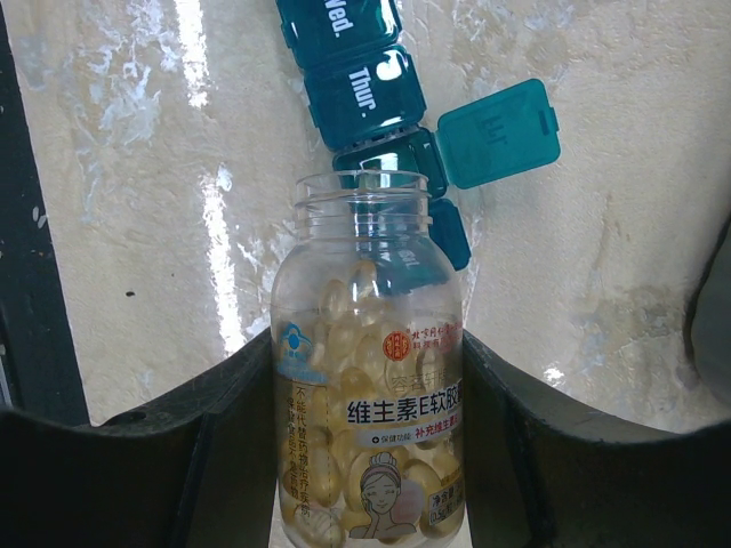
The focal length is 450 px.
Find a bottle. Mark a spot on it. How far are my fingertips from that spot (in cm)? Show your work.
Where the fingertips would meet: pixel (370, 335), depth: about 14.9 cm
Bottle: pixel (367, 303), depth: about 10.0 cm
Forward = object depth - fingertip depth = 10.0 - 14.9 = -4.9 cm
Right of the fingertips: about 0.0 cm
Down from the fingertips: about -1.3 cm
Distance = sqrt(forward^2 + right^2 + down^2) = sqrt((-4.9)^2 + 0.0^2 + (-1.3)^2) = 5.1 cm
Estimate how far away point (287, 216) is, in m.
0.19
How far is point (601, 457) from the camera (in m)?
0.05
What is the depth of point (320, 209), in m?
0.11
